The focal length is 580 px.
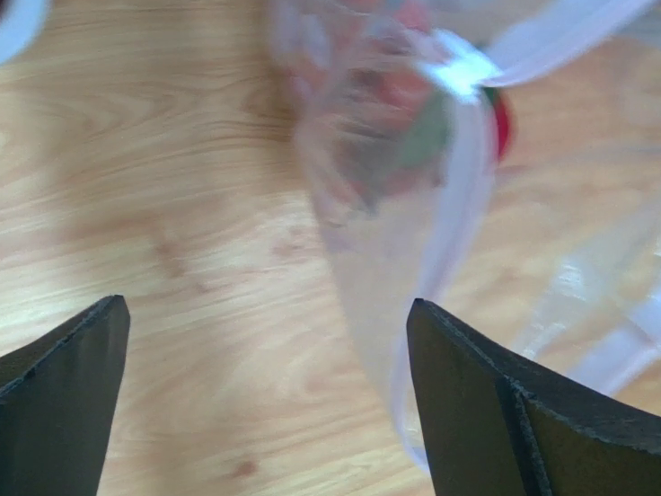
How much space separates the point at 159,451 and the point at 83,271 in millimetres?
138

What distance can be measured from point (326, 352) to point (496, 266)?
6.43 inches

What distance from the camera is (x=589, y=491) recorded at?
0.068m

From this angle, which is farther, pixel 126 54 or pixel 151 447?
pixel 151 447

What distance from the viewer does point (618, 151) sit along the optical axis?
53.7 centimetres

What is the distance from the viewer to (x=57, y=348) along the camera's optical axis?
0.099m

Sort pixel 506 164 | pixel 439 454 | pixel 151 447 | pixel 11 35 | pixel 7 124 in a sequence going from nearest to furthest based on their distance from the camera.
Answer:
pixel 439 454 → pixel 11 35 → pixel 7 124 → pixel 151 447 → pixel 506 164

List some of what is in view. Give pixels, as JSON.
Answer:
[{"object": "bag", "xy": [390, 152]}]

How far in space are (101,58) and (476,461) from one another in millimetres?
333

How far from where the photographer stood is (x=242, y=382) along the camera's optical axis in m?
0.417

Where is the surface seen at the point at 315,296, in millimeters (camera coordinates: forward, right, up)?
(432, -12, -36)

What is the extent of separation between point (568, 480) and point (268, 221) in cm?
34.6

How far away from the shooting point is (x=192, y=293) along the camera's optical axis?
15.44 inches

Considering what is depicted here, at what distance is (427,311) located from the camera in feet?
0.447

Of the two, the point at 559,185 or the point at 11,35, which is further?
the point at 559,185

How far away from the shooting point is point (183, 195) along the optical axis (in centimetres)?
38.0

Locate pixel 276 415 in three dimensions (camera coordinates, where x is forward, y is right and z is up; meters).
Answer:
(0.432, -0.041, -0.124)

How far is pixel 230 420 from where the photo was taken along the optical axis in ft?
1.369
